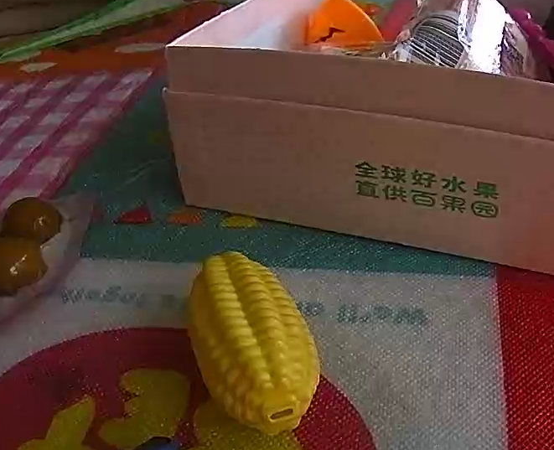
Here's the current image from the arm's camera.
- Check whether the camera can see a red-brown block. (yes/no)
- no
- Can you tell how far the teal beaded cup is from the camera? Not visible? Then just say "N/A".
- N/A
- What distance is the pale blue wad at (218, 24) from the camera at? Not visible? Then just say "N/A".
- N/A
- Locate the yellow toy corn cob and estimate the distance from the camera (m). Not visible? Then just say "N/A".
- (255, 354), 0.150 m
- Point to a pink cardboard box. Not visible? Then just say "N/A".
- (459, 170)
